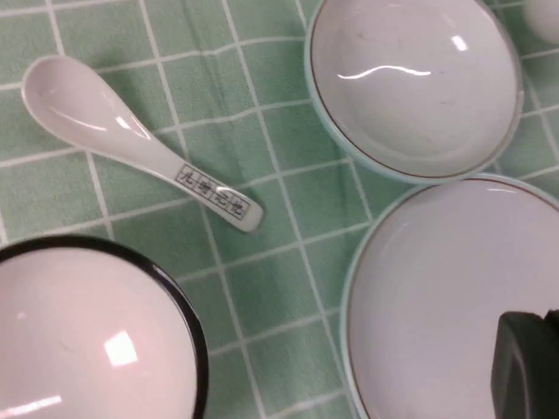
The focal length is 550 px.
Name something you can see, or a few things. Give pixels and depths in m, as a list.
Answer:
- plate (470,280): 0.319 m

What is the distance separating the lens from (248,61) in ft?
1.045

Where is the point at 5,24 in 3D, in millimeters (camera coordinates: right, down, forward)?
(-141, -96, 300)

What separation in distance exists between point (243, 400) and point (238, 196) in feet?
0.346

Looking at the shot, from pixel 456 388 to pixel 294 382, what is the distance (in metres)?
0.092

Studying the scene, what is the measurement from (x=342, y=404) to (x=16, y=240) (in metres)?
0.183

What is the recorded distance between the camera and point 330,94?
1.071 ft

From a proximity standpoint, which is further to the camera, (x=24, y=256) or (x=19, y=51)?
(x=19, y=51)

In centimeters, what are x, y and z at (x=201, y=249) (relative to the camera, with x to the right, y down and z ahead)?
(-4.1, 2.1, 29.6)

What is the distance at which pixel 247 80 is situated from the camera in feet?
1.038

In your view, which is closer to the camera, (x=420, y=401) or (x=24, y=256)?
(x=24, y=256)

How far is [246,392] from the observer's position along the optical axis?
0.285 meters

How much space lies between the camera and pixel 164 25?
1.040ft

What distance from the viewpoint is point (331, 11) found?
335 millimetres

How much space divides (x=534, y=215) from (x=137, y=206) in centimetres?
23.2

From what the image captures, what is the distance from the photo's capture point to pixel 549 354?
0.093 meters

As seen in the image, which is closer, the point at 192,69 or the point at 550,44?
the point at 192,69

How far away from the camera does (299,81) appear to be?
0.325 m
